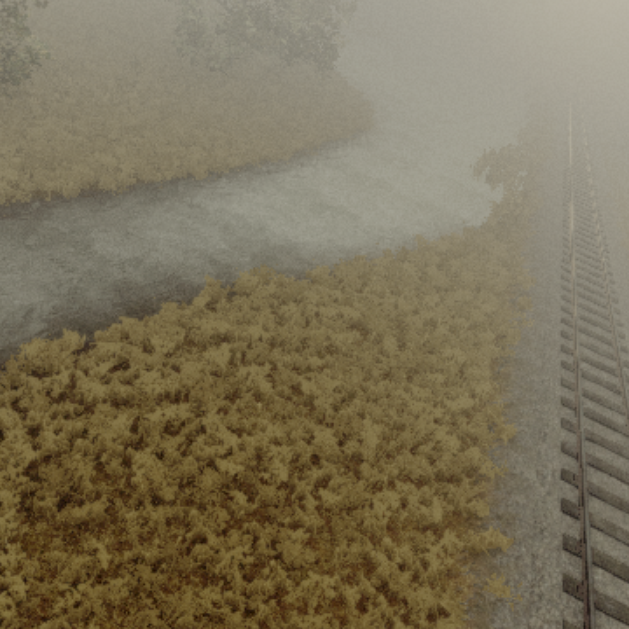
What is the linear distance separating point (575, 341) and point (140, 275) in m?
14.3

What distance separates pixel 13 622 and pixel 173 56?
31745 mm

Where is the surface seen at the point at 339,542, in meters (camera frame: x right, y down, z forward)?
(0.53, 4.30, 11.14)

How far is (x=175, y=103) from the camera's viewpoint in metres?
27.7

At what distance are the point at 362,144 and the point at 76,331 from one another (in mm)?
23326

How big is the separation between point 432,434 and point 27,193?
14.2 metres

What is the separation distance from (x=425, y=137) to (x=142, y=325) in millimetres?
29933

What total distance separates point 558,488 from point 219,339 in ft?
29.6

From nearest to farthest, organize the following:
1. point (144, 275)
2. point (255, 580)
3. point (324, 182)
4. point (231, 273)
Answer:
point (255, 580) < point (144, 275) < point (231, 273) < point (324, 182)

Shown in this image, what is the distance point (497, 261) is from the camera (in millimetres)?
23513

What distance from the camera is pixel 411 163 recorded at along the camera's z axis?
1272 inches

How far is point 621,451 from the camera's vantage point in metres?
14.8

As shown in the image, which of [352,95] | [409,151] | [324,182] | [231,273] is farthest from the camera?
[352,95]

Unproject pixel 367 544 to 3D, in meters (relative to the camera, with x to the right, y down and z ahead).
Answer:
(1.07, 4.35, 11.15)

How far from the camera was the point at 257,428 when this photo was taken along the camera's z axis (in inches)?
496

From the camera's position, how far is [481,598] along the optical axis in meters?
10.7

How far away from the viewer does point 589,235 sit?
1122 inches

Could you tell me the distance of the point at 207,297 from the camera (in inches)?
606

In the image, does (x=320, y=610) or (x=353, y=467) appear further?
(x=353, y=467)

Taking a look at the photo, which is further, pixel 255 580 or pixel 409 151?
pixel 409 151

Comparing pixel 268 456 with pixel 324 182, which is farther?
pixel 324 182
